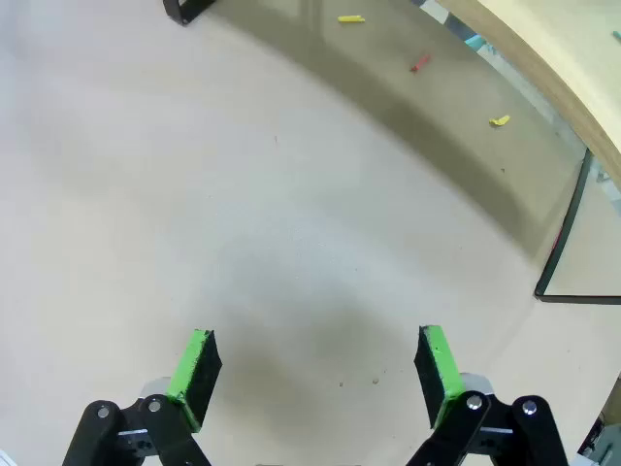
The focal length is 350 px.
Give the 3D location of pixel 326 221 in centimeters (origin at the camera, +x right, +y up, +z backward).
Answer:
(1.1, 1.3, -25.2)

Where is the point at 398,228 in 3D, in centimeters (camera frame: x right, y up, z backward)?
(6.6, 0.8, -25.8)

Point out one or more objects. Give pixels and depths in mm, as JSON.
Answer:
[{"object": "yellow scrap", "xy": [500, 121], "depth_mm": 279}, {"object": "yellow stick", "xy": [351, 19], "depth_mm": 270}, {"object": "thin frame leg", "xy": [563, 234], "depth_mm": 278}]

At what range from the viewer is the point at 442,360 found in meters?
0.106

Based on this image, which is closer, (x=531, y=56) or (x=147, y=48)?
(x=531, y=56)

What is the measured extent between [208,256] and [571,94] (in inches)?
9.20

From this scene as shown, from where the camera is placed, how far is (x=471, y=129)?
0.902 feet

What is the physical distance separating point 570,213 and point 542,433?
0.300 meters

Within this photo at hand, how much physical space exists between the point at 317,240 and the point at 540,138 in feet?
0.815

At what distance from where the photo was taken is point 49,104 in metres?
0.231

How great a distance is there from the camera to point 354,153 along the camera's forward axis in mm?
259

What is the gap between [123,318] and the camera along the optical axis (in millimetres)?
227

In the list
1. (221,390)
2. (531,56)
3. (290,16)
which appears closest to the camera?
(531,56)

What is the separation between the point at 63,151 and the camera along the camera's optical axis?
0.756 ft

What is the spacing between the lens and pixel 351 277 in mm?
250

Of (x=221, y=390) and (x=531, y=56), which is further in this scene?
(x=221, y=390)

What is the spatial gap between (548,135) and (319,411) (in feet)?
1.098

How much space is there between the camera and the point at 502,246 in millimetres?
269
